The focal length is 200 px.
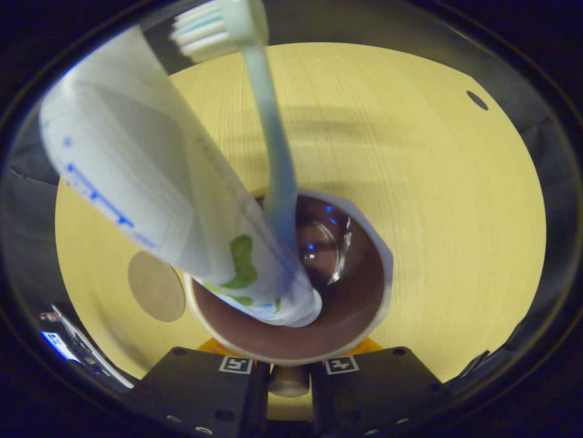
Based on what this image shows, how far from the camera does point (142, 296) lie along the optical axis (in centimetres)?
18.2

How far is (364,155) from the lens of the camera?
0.18 metres

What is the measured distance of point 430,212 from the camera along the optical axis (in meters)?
0.17

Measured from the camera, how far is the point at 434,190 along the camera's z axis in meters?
0.17

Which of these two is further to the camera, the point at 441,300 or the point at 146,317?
the point at 146,317

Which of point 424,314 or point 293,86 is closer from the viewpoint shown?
point 424,314

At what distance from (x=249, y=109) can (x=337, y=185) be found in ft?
0.48

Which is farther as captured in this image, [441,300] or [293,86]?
[293,86]

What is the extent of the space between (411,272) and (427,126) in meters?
0.20

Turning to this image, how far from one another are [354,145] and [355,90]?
0.321 ft

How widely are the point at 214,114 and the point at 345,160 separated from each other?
170 mm

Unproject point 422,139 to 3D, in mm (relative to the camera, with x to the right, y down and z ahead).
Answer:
(152, -106, 172)

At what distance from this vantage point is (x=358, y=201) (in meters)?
0.17

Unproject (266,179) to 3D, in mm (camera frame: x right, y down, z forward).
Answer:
(-24, -44, 184)

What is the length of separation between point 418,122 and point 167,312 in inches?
15.94

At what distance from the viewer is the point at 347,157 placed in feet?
0.58

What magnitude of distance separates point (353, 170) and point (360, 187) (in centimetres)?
1.9

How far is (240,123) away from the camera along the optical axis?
0.628ft

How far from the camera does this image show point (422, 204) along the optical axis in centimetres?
16.7

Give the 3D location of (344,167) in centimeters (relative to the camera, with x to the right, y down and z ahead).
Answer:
(5.1, -5.6, 17.7)

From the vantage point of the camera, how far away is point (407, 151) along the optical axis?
0.566ft
